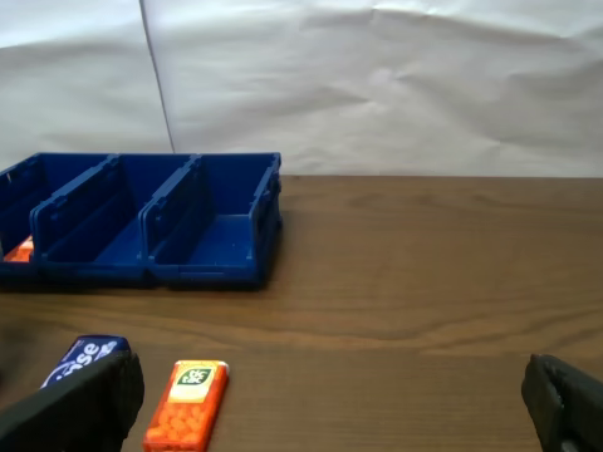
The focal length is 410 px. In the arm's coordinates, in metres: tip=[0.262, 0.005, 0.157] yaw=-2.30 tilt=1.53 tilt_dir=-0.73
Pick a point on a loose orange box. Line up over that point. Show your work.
Loose orange box: pixel (189, 402)
Where the gripper would land: below the picture
Error right in the picture ≈ -0.100 m
Error up in the picture ≈ 0.097 m
Picture right, in the arm's axes = (cos(yaw), sin(yaw)) = (cos(-2.30), sin(-2.30)) = (-0.666, -0.746)
Picture up, in the arm's axes = (-sin(yaw), cos(yaw)) = (0.746, -0.666)
Move = error right × picture right + error up × picture up = -0.100 × (-0.666, -0.746) + 0.097 × (0.746, -0.666) = (0.139, 0.010) m
Target = tip + move = (0.262, 0.005) + (0.139, 0.010) = (0.401, 0.015) m
Length of the move = √(0.139² + 0.010²) = 0.139 m
Already lined up (within 0.02 m)? 0.139 ≥ 0.02, so no
